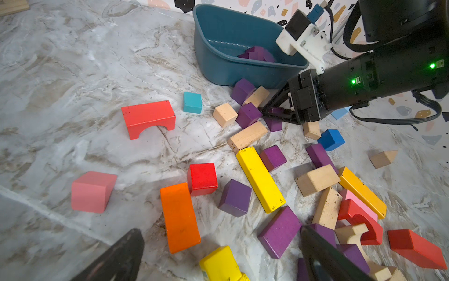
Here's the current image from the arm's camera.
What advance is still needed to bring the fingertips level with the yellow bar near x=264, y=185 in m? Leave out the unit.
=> 0.106
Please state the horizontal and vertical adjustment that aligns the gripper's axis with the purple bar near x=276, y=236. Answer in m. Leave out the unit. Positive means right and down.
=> [0.065, 0.091]
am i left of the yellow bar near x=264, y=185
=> yes
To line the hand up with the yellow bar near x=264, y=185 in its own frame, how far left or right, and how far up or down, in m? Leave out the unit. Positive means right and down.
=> [0.057, 0.057]
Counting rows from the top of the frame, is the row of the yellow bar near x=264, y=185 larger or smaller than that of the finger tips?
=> smaller
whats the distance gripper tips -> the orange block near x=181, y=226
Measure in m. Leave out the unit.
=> 0.074
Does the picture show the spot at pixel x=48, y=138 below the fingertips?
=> no
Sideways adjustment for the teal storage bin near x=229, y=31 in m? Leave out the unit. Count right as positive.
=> 0.017
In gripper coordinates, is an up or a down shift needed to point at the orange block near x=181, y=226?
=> down
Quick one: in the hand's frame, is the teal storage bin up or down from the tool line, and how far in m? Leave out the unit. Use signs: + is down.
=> -0.138
